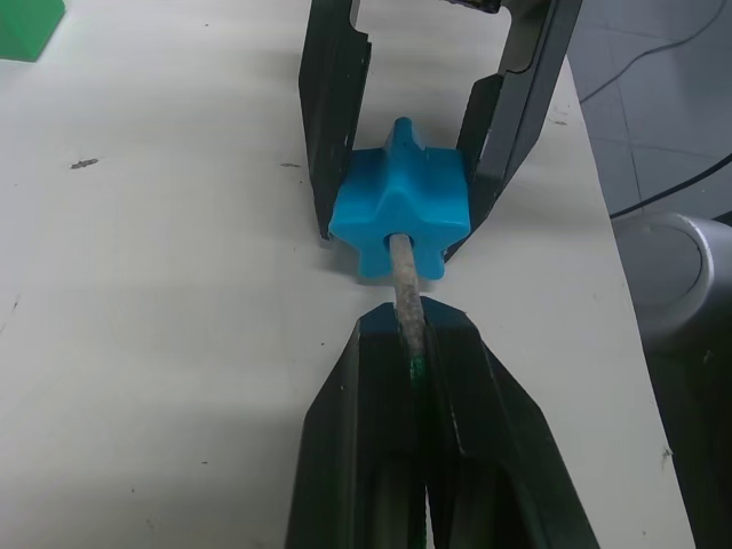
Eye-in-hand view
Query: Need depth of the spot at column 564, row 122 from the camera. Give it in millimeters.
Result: about 164 mm
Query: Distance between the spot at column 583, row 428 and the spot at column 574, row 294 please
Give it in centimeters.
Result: about 3.8 cm
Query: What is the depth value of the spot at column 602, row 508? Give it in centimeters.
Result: about 10.4 cm
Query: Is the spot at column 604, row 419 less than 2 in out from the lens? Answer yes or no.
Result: no
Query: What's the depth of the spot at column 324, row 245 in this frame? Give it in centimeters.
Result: about 13.1 cm
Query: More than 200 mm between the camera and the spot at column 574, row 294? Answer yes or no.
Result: no
